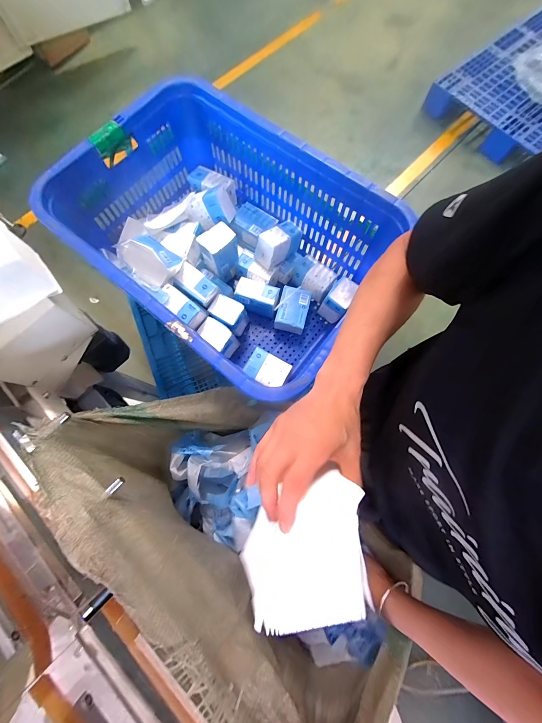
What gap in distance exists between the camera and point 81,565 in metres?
0.328

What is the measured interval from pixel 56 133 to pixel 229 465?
2.490m

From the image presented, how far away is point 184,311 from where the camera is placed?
2.351ft

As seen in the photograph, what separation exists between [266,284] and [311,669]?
31.91 inches

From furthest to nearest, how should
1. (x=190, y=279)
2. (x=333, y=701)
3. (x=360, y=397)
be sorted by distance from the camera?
(x=190, y=279) > (x=333, y=701) > (x=360, y=397)

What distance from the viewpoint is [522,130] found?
159.7 cm

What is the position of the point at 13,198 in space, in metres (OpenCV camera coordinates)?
(-1.702, -1.077, 1.875)

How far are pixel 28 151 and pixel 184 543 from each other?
2.538 meters

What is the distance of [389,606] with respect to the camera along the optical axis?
0.407m

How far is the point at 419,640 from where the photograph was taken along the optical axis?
37.4cm

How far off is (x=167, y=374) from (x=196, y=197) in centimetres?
50.8

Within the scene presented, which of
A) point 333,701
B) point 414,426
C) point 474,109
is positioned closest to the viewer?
point 414,426

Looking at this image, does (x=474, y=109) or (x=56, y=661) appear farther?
(x=474, y=109)

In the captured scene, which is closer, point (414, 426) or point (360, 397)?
point (414, 426)

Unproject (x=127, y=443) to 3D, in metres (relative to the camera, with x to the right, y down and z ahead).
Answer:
(-0.266, 0.153, 0.527)

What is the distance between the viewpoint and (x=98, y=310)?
4.747 ft

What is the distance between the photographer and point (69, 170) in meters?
0.630

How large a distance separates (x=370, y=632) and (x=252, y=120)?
1085 millimetres

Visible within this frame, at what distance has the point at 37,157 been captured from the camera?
185.4 centimetres

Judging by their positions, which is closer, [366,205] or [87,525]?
[87,525]

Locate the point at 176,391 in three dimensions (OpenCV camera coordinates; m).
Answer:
(-0.281, 0.088, 0.843)

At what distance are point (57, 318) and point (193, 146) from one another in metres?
0.631

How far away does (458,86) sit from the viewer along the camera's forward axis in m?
1.624
